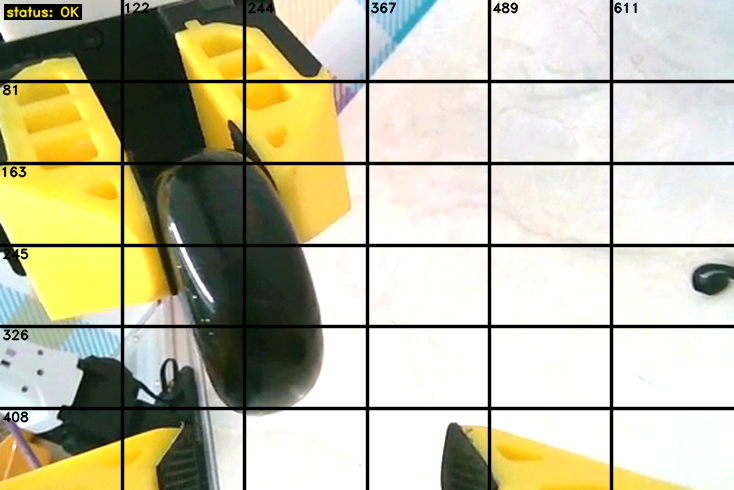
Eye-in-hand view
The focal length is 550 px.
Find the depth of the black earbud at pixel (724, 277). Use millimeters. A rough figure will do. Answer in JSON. {"estimate_mm": 277}
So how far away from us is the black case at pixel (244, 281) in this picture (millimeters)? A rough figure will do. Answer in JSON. {"estimate_mm": 82}
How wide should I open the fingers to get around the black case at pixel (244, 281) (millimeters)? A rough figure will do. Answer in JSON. {"estimate_mm": 20}
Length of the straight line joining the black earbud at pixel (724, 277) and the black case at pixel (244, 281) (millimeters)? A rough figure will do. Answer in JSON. {"estimate_mm": 295}
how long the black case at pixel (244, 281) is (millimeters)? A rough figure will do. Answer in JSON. {"estimate_mm": 45}
